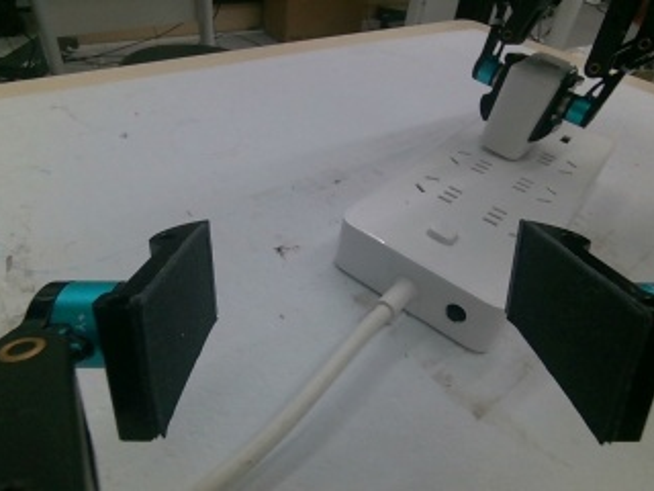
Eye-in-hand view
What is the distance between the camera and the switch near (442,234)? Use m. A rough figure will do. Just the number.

0.20

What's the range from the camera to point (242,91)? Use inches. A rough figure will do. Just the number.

15

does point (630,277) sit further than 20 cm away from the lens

yes

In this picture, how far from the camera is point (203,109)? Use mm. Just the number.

344

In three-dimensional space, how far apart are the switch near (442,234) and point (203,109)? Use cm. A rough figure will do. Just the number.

23

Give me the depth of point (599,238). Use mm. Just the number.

271

